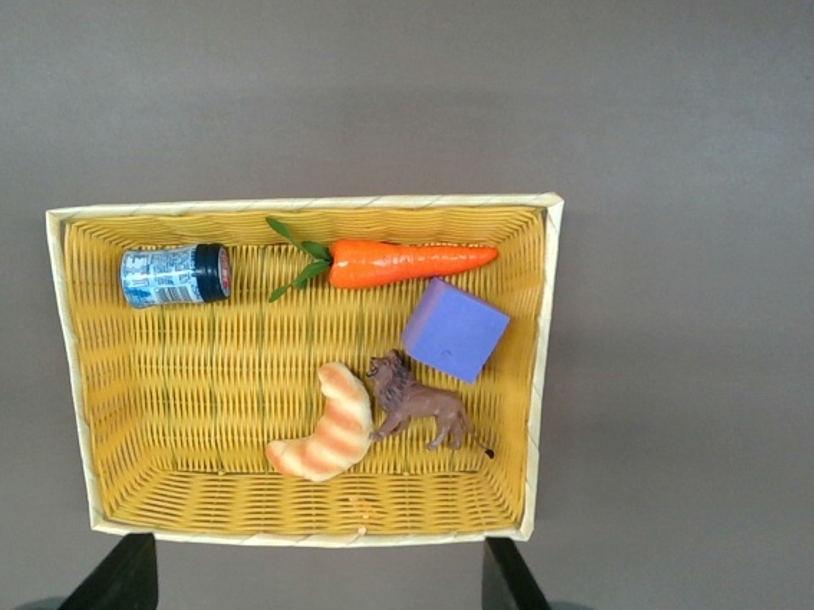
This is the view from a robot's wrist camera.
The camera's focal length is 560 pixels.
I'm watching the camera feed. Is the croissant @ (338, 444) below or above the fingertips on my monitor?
Above.
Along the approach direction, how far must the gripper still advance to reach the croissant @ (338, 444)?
12.6 in.
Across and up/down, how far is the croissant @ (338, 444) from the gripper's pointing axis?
Left: 0.3 in, then down: 2.5 in.
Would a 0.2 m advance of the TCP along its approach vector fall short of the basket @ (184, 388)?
Yes.
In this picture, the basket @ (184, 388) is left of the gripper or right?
Left.
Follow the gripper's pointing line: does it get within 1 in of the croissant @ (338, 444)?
No.
